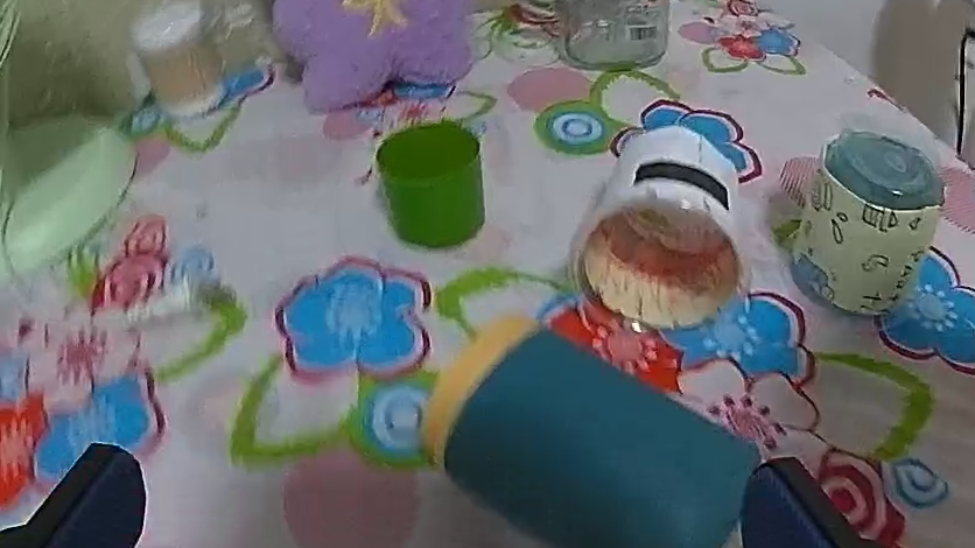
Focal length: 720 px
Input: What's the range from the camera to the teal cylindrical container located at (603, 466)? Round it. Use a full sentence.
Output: In camera coordinates, the teal cylindrical container located at (603, 466) has a depth of 22 centimetres.
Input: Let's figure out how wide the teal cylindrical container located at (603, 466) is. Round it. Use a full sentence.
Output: Edge to edge, the teal cylindrical container located at (603, 466) spans 6 centimetres.
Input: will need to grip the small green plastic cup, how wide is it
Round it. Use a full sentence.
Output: Measured across, the small green plastic cup comes to 5 centimetres.
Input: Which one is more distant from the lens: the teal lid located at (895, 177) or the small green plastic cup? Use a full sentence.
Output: Seen from the camera, of the teal lid located at (895, 177) and the small green plastic cup the further one is the small green plastic cup.
